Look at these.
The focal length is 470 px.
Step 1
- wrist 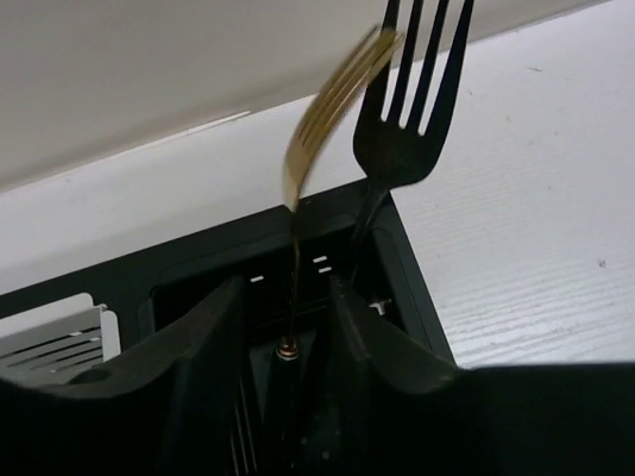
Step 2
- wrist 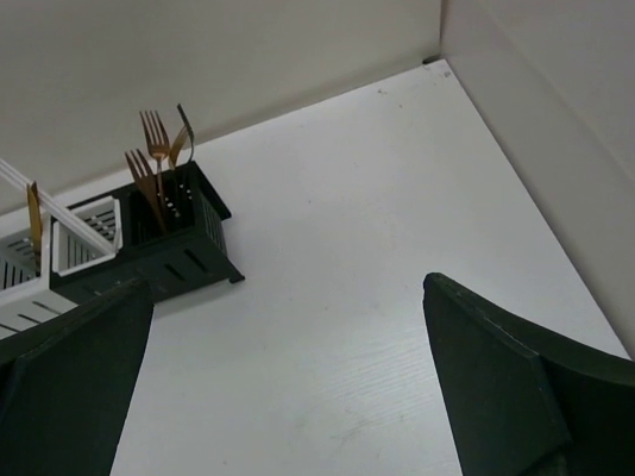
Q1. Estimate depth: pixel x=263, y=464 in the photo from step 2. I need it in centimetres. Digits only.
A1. 50.6

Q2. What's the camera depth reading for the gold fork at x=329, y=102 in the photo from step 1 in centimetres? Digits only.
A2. 12.4

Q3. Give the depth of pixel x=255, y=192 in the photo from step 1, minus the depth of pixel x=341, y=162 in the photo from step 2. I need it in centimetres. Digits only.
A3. -35.4

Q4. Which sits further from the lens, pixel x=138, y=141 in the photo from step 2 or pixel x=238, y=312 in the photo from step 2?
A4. pixel x=138, y=141 in the photo from step 2

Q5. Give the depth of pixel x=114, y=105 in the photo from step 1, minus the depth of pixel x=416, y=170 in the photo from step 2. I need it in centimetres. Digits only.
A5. -33.1

